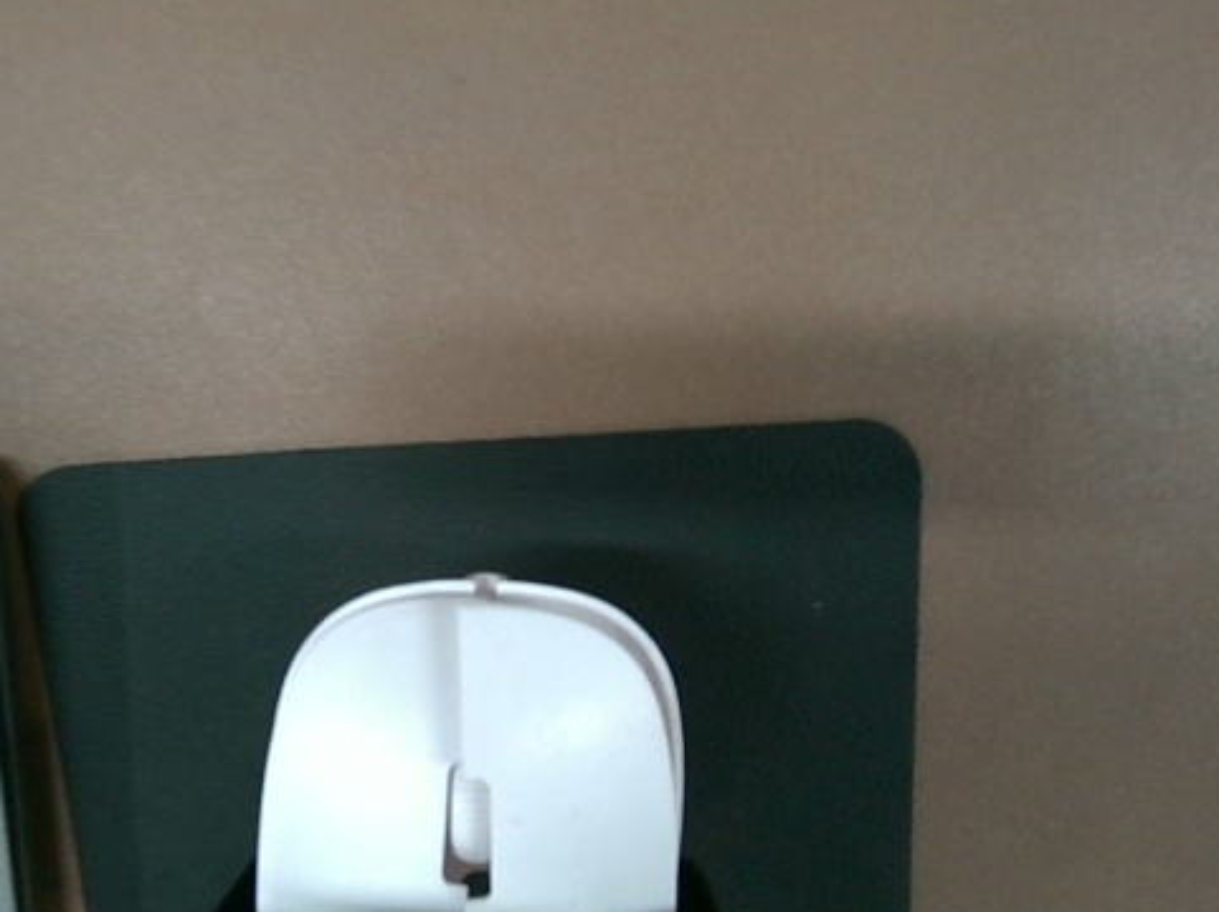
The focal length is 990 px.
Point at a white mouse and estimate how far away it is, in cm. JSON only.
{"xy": [472, 786], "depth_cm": 12.9}
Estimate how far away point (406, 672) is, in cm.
12.9
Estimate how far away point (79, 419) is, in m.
0.175
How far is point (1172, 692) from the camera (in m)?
0.180
